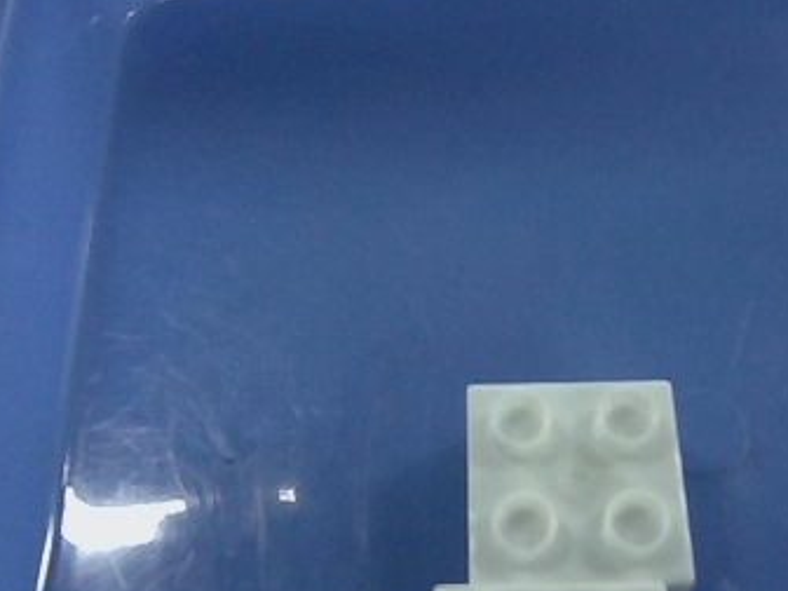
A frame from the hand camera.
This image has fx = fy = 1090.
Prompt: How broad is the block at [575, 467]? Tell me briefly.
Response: Roughly 3.1 cm.

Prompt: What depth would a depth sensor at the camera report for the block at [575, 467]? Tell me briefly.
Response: The block at [575, 467] sits about 16.1 cm away.

